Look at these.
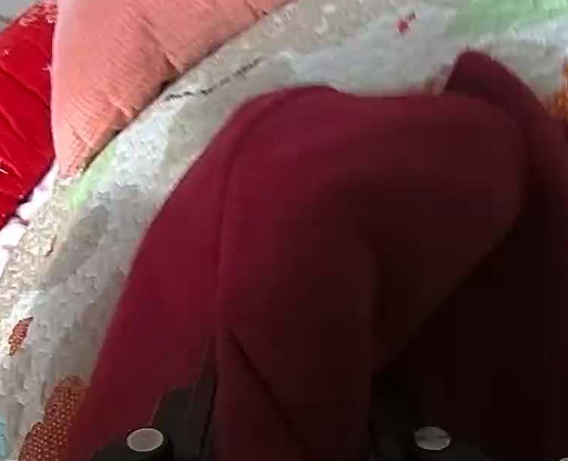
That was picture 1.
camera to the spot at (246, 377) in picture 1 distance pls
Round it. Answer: Approximately 9 centimeters.
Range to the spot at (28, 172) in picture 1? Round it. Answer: Approximately 61 centimeters.
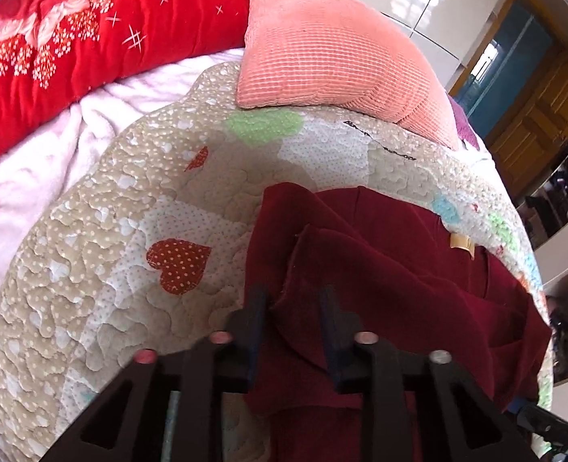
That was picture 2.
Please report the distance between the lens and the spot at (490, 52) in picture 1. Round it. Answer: Approximately 22 centimeters.
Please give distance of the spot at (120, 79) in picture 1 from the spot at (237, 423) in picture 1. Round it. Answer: Approximately 43 centimeters.
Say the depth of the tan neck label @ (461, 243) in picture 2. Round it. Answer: Approximately 24 centimeters.
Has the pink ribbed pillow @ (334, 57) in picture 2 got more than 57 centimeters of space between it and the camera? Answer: No.
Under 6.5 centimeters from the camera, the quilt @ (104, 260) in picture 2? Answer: No.
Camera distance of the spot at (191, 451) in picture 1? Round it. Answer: Approximately 8 centimeters.
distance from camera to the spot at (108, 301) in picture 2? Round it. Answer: Approximately 13 centimeters.
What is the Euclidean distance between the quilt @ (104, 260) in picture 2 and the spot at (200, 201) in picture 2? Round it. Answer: Approximately 9 centimeters.
